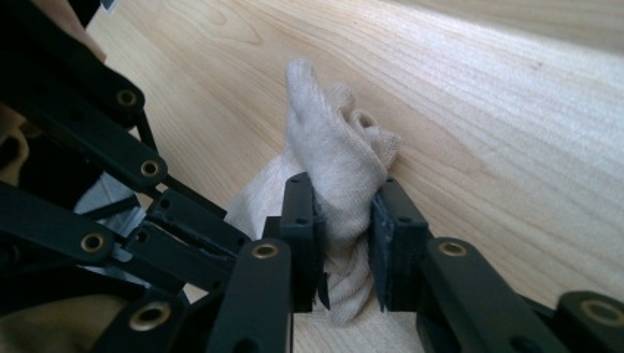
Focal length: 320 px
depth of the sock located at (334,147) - 9 centimeters
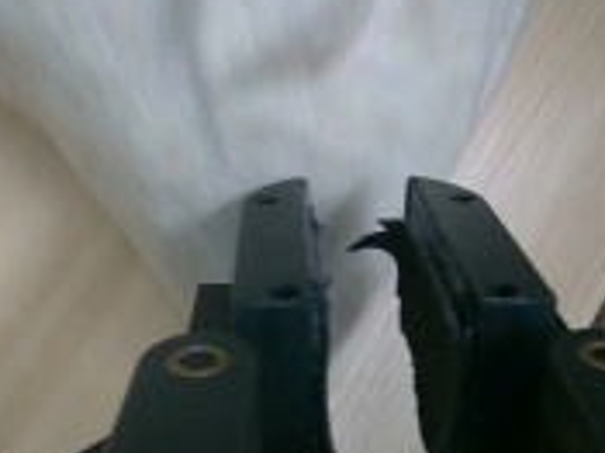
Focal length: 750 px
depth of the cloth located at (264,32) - 11 centimeters
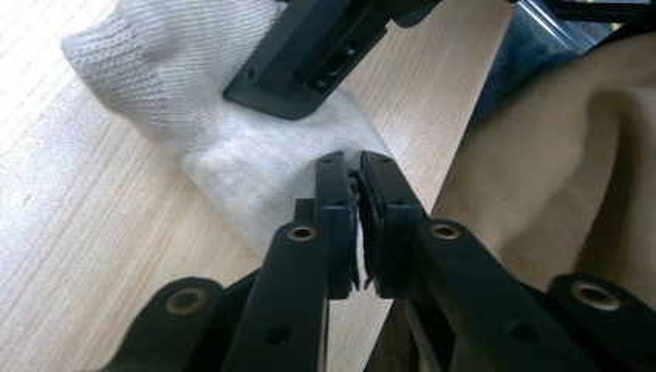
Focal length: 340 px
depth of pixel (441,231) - 7 centimeters
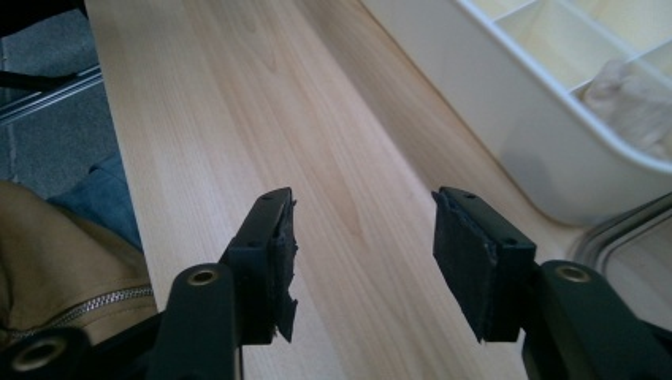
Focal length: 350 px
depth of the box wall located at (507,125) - 17 centimeters
